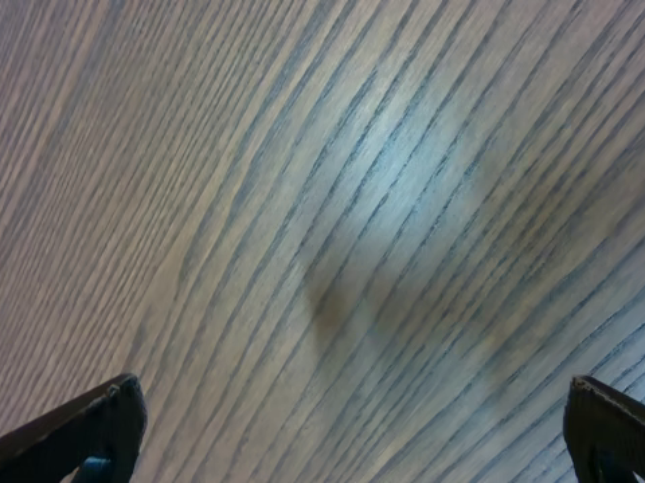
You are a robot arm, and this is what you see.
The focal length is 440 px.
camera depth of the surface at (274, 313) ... 18 cm
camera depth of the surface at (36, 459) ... 7 cm
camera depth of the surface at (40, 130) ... 22 cm
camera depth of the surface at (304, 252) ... 18 cm
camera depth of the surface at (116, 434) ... 9 cm
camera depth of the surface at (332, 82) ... 16 cm
